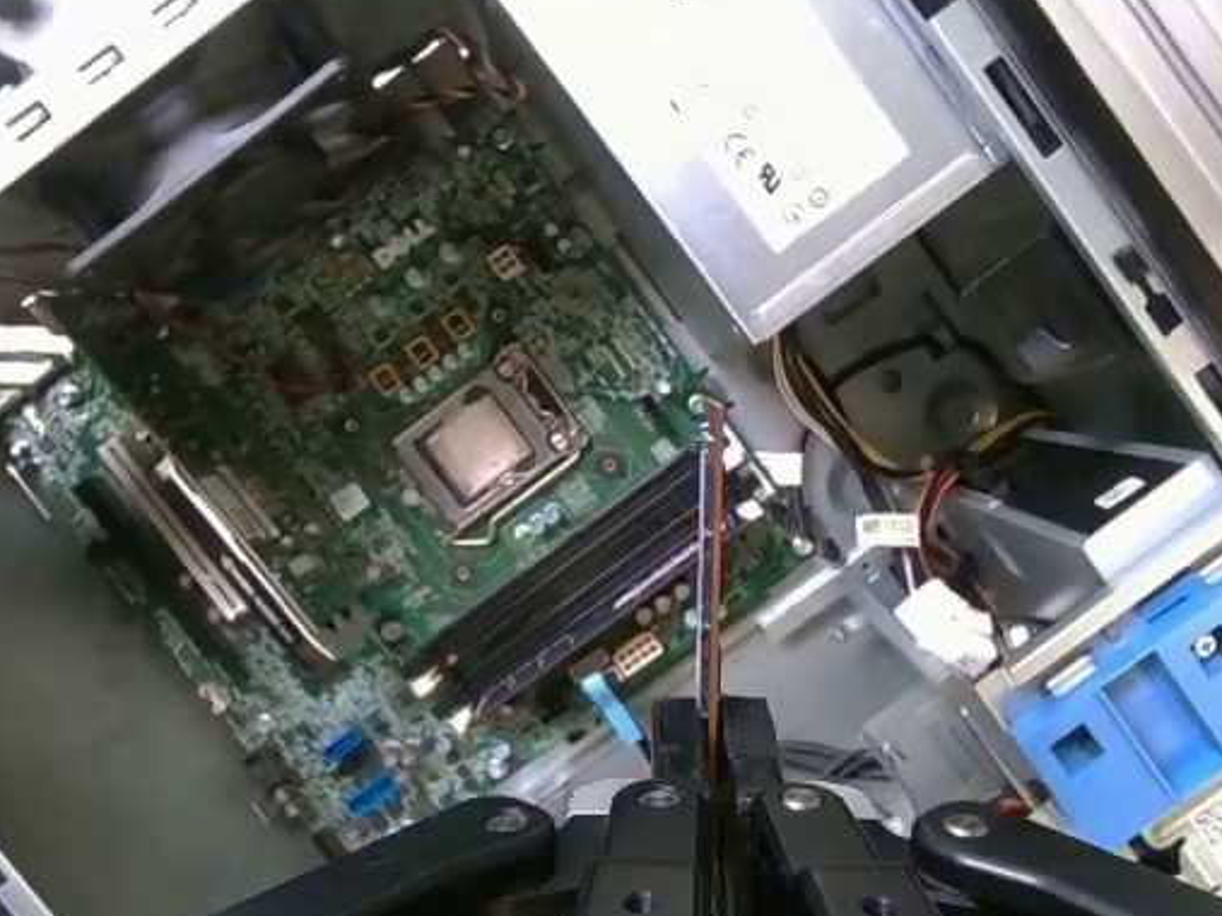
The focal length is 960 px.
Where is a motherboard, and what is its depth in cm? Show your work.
Position in the image: (382, 468)
Endpoints: (154, 629), (638, 290)
Size in the image = sqrt((638 - 154)**2 + (629 - 290)**2) = 591 px
True size ~ 24.4 cm
Depth = focal length * true size / size in the image = 960 * 24.4 / 591 = 39.6 cm
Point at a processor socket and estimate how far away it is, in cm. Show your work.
Position in the image: (504, 432)
Endpoints: (426, 500), (555, 394)
Size in the image = sqrt((555 - 426)**2 + (500 - 394)**2) = 167 px
True size ~ 6.7 cm
Depth = focal length * true size / size in the image = 960 * 6.7 / 167 = 38.5 cm
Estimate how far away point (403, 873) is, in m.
0.095
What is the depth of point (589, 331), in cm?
38.5
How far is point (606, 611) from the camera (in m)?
0.376
